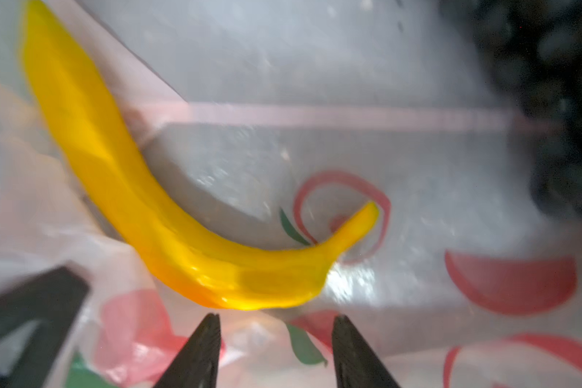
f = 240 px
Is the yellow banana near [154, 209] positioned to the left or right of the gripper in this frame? left
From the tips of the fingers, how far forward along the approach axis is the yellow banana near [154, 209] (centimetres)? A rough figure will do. 4
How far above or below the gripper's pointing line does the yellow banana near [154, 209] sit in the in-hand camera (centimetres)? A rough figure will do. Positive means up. 3
